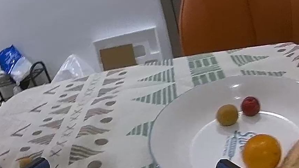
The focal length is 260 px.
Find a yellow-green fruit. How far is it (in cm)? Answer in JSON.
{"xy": [227, 115], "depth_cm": 29.4}
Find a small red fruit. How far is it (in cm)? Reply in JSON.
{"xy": [250, 106], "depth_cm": 29.4}
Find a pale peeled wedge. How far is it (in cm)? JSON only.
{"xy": [297, 161], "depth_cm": 18.5}
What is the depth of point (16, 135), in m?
0.429
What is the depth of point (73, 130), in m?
0.390
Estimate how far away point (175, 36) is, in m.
1.734
